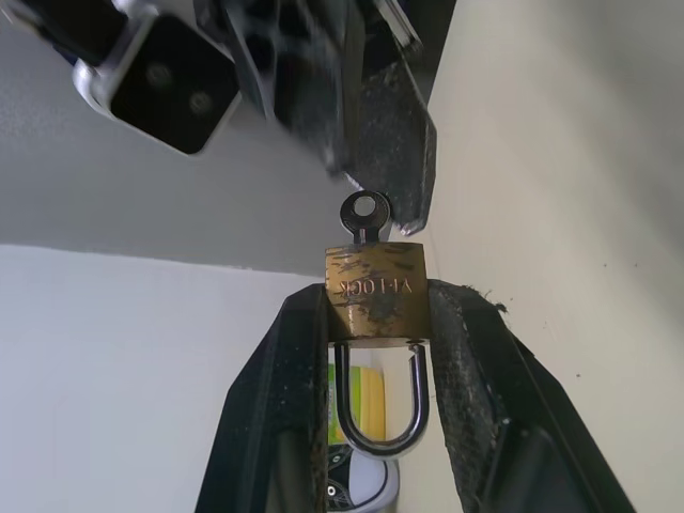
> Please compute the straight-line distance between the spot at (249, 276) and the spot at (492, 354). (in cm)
78.9 centimeters
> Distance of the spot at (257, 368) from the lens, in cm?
7.0 centimeters
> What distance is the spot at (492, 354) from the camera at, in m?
0.067 meters
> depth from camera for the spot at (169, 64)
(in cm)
14.8 centimeters
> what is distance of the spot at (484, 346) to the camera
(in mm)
69 millimeters
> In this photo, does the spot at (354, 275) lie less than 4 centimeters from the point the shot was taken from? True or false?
False
